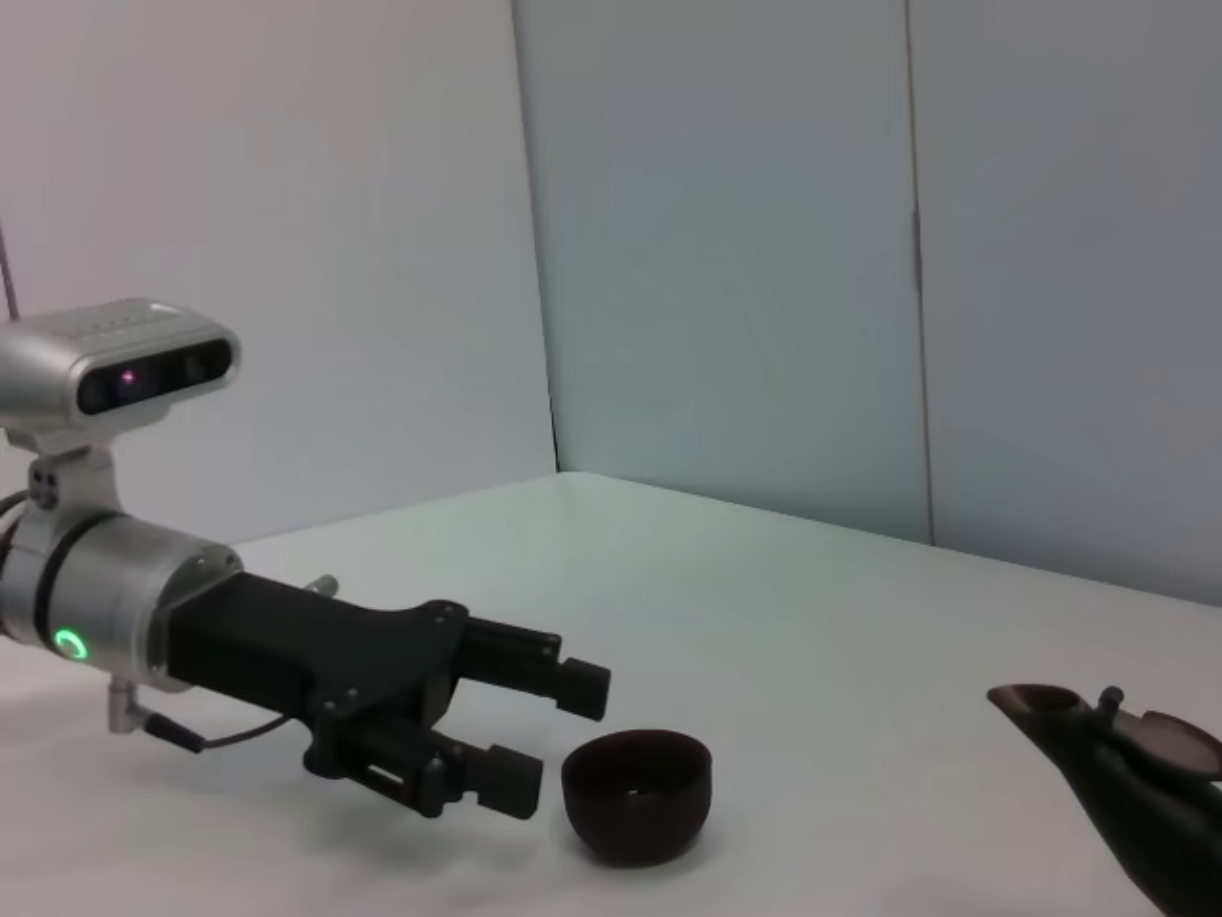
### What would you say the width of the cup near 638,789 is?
About 1.9 inches

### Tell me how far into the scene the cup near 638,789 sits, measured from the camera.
About 16.0 inches

